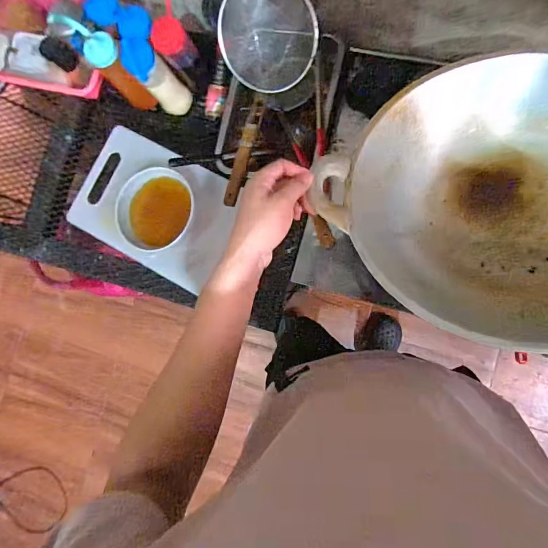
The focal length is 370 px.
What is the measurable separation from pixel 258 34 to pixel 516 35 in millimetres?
463

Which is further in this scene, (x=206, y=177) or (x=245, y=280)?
(x=206, y=177)

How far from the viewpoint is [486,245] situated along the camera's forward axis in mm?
490

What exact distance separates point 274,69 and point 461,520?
79.3 cm

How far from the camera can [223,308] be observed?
1.241 ft

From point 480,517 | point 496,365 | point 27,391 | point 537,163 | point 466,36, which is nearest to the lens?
point 480,517

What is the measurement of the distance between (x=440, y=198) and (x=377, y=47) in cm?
34.3

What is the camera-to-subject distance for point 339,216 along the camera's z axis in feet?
1.41

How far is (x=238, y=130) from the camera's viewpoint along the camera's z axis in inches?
29.38

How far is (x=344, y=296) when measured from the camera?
1.39 m

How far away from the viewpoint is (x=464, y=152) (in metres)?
0.49

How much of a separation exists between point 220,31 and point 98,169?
39.4cm

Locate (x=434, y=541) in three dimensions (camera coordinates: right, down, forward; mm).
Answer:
(122, 201, 273)

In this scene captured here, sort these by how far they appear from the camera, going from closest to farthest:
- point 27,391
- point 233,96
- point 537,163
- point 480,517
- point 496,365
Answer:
point 480,517 → point 537,163 → point 233,96 → point 496,365 → point 27,391

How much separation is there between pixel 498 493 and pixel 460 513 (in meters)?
0.03

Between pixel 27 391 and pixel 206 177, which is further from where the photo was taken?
pixel 27 391

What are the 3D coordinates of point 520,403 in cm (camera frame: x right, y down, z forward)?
(86.5, 45.1, 124.9)

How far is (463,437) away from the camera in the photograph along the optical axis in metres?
0.30

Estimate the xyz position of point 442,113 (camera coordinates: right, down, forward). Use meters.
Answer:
(0.228, -0.216, 0.482)

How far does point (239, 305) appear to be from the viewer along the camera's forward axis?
15.50 inches

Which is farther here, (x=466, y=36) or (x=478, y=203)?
(x=466, y=36)

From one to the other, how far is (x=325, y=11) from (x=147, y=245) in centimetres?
56.2

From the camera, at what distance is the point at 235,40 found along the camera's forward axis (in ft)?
2.42
